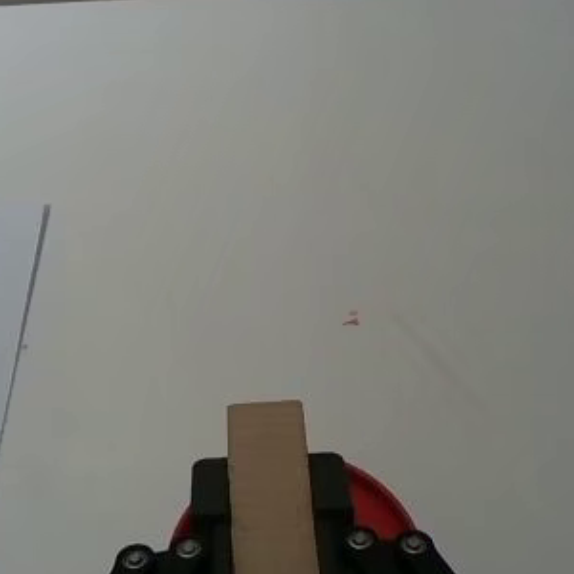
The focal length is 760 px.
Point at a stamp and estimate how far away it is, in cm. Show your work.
Position in the image: (270, 488)
Endpoints: (231, 519), (313, 515)
Size in pixels = √((313 - 231)² + (519 - 515)²) = 82 px
True size ≈ 1.7 cm
Depth = focal length × true size / size in pixels = 760 × 1.7 / 82 = 15.8 cm
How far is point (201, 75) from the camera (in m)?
0.320
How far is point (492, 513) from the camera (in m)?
0.202
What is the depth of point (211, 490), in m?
0.163
